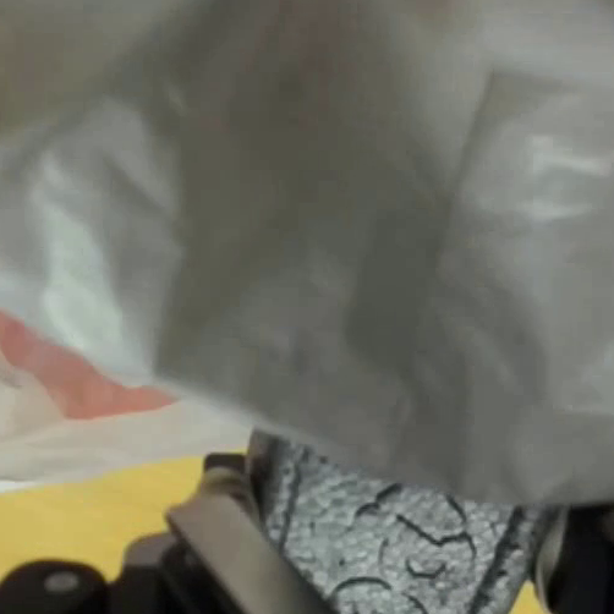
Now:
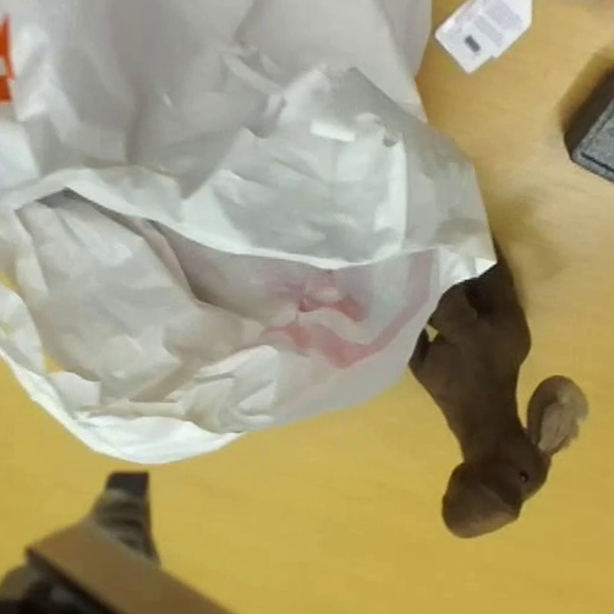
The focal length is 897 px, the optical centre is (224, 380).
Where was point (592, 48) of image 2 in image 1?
out of view
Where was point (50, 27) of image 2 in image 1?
out of view
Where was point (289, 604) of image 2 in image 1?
out of view
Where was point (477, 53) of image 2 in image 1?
out of view
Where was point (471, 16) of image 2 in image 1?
out of view
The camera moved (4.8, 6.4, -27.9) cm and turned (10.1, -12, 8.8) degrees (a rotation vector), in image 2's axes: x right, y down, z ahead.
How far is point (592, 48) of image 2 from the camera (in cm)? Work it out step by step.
In image 1: out of view, so can't triangulate
Depth by eye ~ 49.9 cm
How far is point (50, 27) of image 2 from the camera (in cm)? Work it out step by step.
In image 1: out of view, so can't triangulate
Depth by eye ~ 39.1 cm
